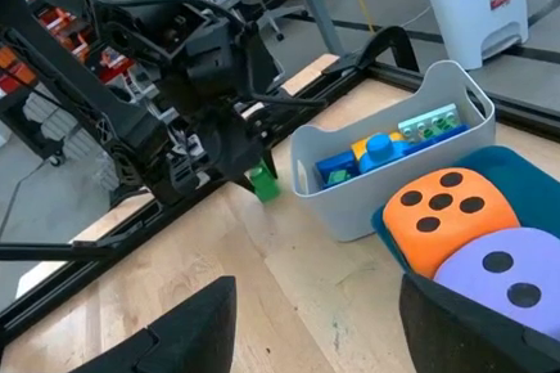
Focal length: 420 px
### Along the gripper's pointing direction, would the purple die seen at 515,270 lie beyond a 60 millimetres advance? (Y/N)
Y

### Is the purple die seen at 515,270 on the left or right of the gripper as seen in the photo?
right

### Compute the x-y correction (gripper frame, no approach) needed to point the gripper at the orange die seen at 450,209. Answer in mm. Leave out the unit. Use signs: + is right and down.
+115, +42

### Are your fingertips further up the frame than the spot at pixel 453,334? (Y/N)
Y

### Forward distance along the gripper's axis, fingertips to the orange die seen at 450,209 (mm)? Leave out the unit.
187

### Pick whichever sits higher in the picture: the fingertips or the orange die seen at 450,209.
the orange die seen at 450,209

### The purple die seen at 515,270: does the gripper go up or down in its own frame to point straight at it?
down

